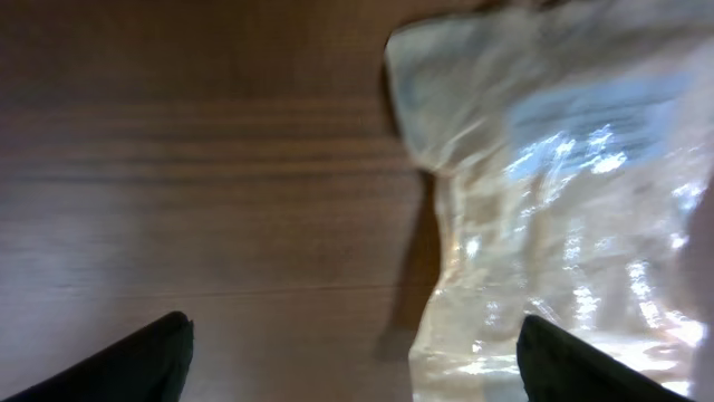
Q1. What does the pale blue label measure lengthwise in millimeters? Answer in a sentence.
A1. I'd say 75 mm.

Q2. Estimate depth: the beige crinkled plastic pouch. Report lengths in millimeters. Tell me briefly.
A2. Somewhere near 163 mm.

